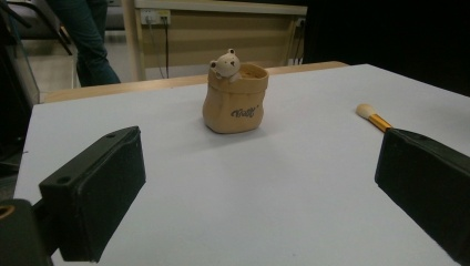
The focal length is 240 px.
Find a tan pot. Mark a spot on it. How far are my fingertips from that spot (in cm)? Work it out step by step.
Where the fingertips would meet: pixel (256, 137), depth ~ 11.2 cm
Tan pot: pixel (235, 102), depth ~ 29.6 cm
Forward = object depth - fingertip depth = 29.6 - 11.2 = 18.4 cm
Right of the fingertips ~ -0.9 cm
Down from the fingertips ~ -4.0 cm
Total distance = sqrt(forward**2 + right**2 + down**2) = sqrt(18.4**2 + (-0.9)**2 + (-4.0)**2) = 18.9 cm
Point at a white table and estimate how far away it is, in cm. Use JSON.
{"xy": [249, 183], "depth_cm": 24.8}
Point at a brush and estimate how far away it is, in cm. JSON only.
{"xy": [371, 116], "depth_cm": 38.8}
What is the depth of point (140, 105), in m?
0.37
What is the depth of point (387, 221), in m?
0.22
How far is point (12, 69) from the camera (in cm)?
113.7
